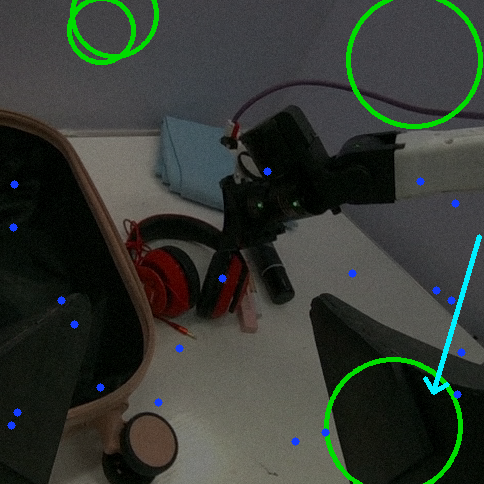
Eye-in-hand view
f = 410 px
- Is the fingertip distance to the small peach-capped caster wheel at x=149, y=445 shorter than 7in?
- nope
